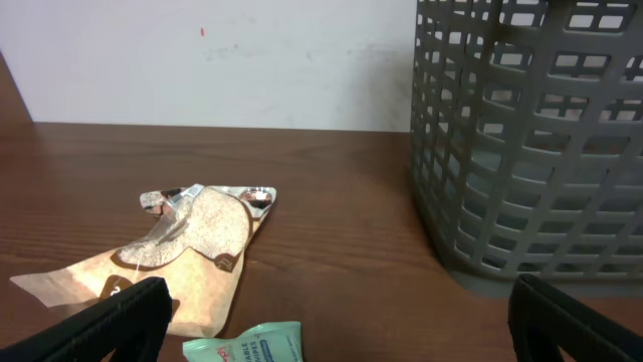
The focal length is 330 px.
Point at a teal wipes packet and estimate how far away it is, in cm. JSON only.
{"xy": [268, 343], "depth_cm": 22.6}
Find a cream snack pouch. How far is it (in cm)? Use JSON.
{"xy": [188, 252], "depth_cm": 30.9}
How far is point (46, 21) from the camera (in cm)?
52.6
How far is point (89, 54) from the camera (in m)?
0.553
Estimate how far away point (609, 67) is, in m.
0.165
